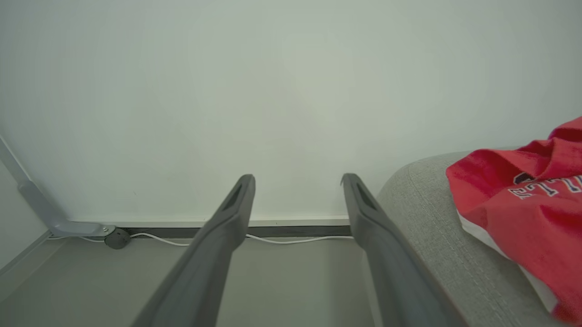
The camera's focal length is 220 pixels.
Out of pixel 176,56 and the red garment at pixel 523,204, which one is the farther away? pixel 176,56
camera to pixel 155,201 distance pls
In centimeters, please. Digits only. 54.0
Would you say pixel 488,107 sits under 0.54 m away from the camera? Yes
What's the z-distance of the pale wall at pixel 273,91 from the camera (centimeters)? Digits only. 39.2
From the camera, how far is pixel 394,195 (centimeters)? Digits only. 27.3
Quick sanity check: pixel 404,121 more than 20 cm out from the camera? Yes
